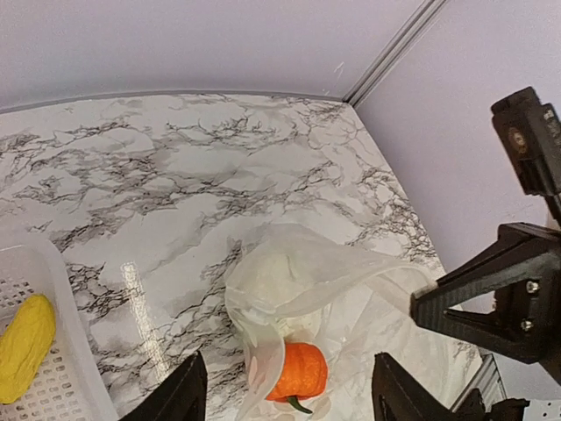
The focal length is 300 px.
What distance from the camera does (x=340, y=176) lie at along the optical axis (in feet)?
1.793

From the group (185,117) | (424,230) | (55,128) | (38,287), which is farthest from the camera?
(424,230)

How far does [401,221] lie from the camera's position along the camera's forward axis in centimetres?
57.3

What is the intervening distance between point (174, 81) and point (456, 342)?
28.85 inches

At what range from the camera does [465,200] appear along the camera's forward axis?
543 mm

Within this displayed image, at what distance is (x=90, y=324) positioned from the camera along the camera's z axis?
0.258 m

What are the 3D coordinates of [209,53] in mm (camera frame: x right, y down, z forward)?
(-133, -283, 448)

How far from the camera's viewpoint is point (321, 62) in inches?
22.78

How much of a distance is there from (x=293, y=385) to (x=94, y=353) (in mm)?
210

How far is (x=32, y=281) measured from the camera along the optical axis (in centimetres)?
20.8

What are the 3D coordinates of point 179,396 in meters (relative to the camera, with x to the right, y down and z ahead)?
(-0.030, 0.050, 0.068)

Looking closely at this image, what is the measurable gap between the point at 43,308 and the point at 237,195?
0.295 metres

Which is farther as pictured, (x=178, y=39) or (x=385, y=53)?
(x=385, y=53)

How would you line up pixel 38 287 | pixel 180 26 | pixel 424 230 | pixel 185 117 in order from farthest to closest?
pixel 424 230 → pixel 185 117 → pixel 180 26 → pixel 38 287

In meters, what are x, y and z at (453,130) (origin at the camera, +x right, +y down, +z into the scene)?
(0.353, -0.181, 0.538)

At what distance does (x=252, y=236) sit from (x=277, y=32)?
0.365 metres

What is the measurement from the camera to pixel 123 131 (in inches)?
15.12

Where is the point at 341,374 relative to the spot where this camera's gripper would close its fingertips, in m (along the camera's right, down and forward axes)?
(0.074, 0.162, 0.266)

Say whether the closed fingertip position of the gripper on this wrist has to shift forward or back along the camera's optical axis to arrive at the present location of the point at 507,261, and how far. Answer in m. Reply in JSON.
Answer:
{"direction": "forward", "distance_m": 0.025}

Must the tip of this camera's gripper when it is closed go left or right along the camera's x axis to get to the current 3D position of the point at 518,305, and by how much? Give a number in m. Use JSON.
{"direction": "right", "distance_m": 0.123}

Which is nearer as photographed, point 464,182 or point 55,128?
point 55,128

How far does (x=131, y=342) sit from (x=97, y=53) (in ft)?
1.340

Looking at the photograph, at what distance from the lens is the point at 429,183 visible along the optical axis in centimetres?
61.0

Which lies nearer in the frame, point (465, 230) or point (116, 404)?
point (116, 404)

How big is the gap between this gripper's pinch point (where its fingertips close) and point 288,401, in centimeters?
20.2

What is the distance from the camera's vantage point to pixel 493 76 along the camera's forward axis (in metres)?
0.438

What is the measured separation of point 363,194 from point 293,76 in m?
0.292
